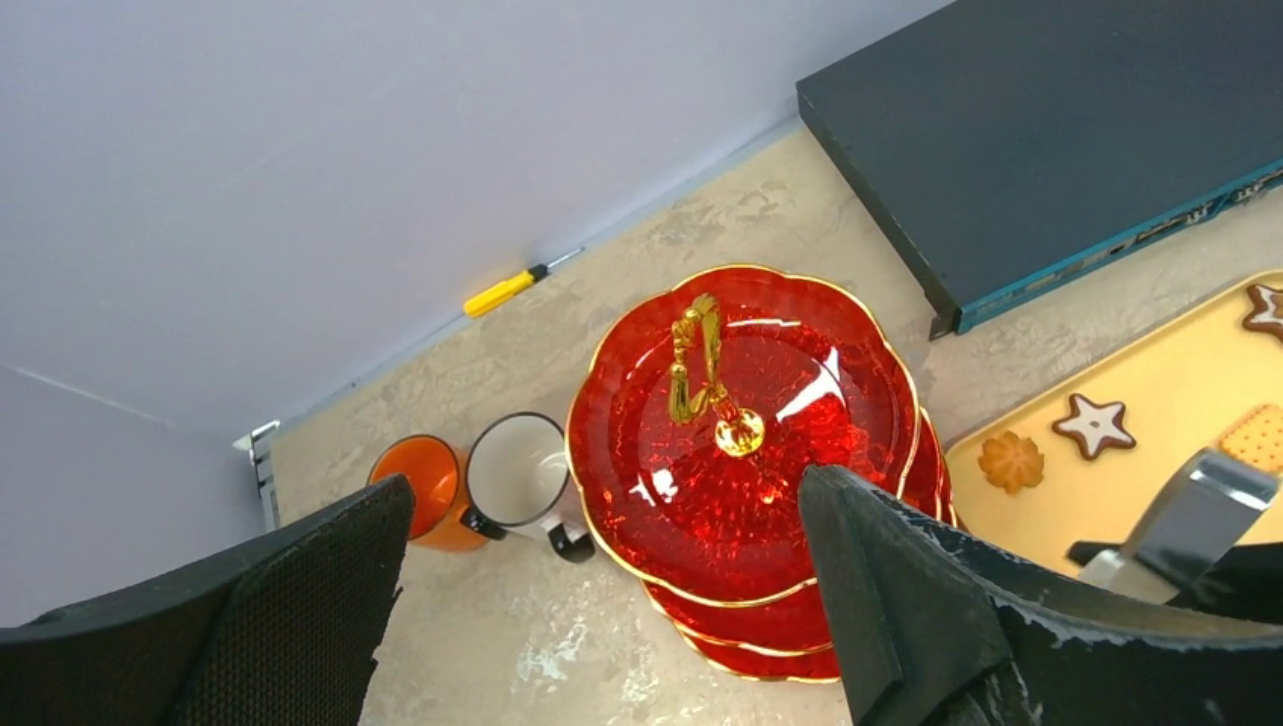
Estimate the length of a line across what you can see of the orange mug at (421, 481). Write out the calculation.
Real size ≈ 11.1 cm
Opposite edges: (393, 443), (471, 549)
Size in the image = sqrt((471 - 393)^2 + (549 - 443)^2) = 132 px
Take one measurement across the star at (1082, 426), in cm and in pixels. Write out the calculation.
Real size ≈ 4.4 cm
Opposite edges: (1061, 434), (1122, 414)
Size in the image = sqrt((1122 - 1061)^2 + (434 - 414)^2) = 64 px
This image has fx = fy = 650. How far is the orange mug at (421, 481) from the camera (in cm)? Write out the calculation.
Depth = focal length * real size / size in the image = 650 * 11.1 / 132 = 54.7 cm
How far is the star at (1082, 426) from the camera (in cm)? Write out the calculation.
Depth = focal length * real size / size in the image = 650 * 4.4 / 64 = 44.7 cm
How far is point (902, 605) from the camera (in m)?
0.10
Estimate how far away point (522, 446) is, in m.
0.52
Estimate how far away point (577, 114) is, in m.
0.58
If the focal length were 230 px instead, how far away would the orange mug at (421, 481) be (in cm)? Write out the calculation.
Depth = focal length * real size / size in the image = 230 * 11.1 / 132 = 19.3 cm
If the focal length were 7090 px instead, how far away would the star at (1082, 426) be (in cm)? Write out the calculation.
Depth = focal length * real size / size in the image = 7090 * 4.4 / 64 = 487.4 cm
